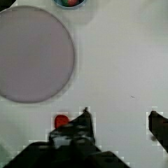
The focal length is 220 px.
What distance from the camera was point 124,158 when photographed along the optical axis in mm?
498

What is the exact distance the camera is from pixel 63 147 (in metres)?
0.11

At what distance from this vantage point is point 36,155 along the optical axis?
9.3 centimetres

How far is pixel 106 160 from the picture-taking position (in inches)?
3.29

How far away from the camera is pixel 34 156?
93 millimetres

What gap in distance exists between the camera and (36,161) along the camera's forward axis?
0.292ft

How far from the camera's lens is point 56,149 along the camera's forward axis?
0.11m

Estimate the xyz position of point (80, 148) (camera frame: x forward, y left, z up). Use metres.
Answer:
(0.101, 0.002, -0.030)

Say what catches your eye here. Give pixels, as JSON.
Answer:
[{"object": "round pale lilac plate", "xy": [25, 54]}, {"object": "small red strawberry", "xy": [61, 121]}]

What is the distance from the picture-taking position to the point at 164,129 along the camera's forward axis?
0.16 metres
